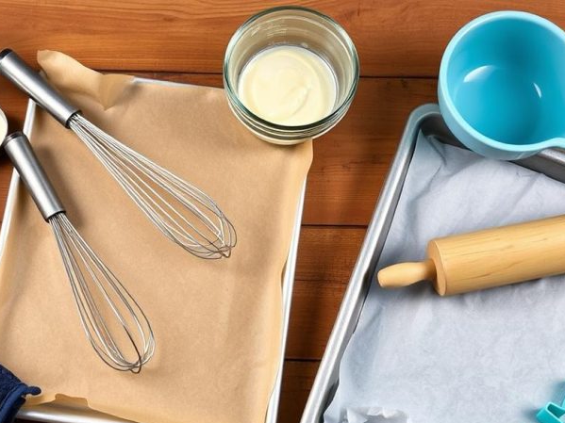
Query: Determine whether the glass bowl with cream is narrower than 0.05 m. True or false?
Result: false
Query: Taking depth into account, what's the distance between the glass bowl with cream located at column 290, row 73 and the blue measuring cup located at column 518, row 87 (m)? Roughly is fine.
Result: about 0.2 m
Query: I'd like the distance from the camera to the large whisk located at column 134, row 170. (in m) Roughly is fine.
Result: about 1.2 m
